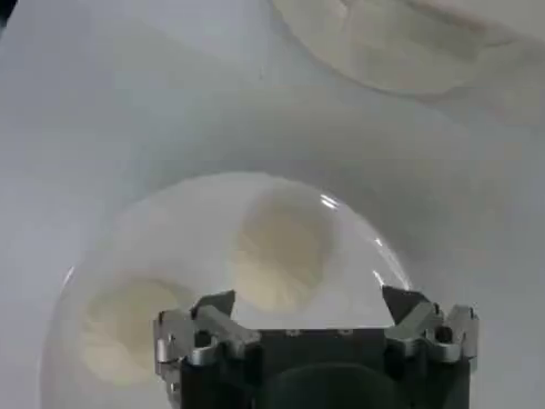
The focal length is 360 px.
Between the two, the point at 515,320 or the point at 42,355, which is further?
the point at 515,320

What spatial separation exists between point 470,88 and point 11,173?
0.42 m

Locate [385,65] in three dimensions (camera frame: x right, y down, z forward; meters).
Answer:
(0.104, -0.128, 0.328)

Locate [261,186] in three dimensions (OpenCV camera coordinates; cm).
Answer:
(-0.9, -1.5, 30.3)

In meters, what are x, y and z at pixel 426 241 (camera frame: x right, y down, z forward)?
(0.145, 0.035, 0.330)

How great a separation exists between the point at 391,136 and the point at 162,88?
213mm

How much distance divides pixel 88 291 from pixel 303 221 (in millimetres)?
184

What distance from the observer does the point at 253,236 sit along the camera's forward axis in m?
0.31

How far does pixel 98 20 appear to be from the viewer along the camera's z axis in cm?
33.1

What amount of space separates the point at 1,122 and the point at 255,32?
0.767 feet

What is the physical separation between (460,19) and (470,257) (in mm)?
246

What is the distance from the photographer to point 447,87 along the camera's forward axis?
0.34m

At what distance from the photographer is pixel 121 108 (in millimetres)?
326

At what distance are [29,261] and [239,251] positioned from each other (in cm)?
17.7

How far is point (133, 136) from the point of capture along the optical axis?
1.066 feet

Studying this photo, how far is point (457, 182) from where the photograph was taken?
0.34 m

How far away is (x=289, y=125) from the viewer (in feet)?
1.09

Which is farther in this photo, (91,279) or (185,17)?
(185,17)

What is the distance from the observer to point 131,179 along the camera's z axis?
12.70 inches

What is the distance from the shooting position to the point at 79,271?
29.4 cm

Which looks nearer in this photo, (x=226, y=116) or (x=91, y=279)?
(x=91, y=279)
